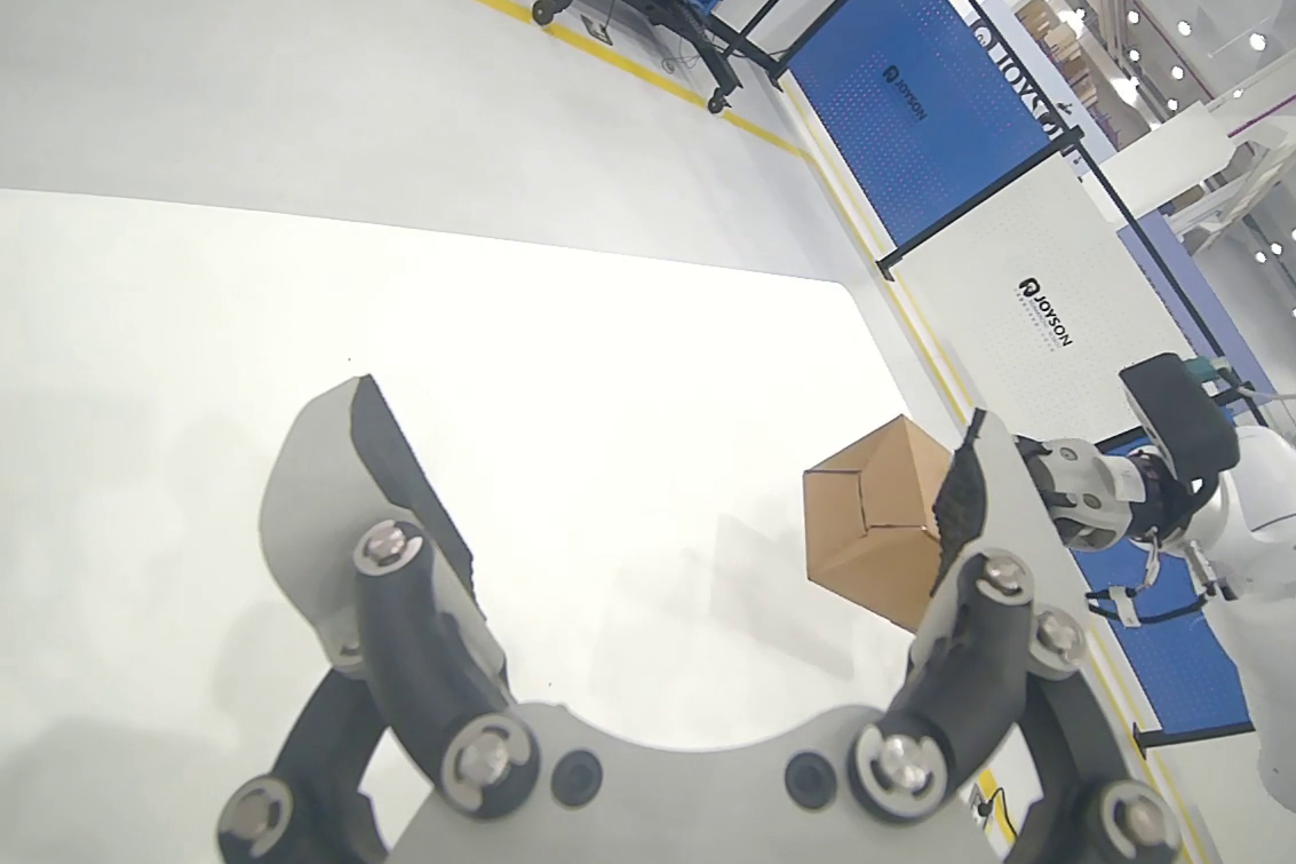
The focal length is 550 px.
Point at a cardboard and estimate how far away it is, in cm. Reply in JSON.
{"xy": [872, 540], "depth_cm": 30.5}
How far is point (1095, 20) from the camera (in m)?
4.75
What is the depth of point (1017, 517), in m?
0.09
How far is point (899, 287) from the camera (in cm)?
336.6
